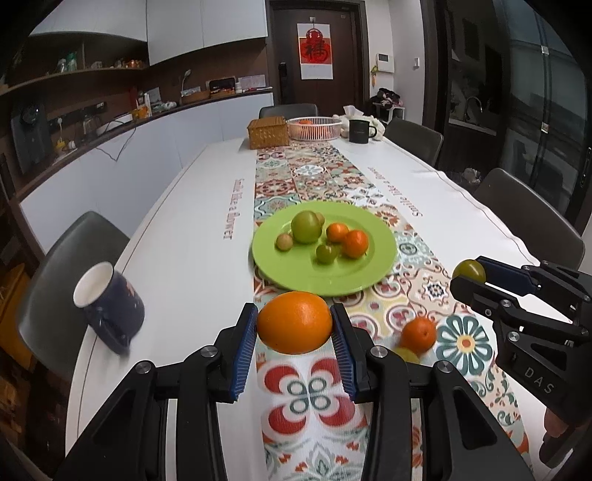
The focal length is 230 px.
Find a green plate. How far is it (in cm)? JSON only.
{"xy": [295, 269], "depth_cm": 31.3}
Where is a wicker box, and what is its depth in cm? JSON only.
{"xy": [266, 132], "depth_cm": 79.2}
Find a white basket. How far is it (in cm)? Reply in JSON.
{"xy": [323, 127], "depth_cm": 83.6}
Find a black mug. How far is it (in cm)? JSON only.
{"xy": [360, 127], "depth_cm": 79.4}
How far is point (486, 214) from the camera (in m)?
0.41
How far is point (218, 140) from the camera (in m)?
1.71
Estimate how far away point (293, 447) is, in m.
0.15
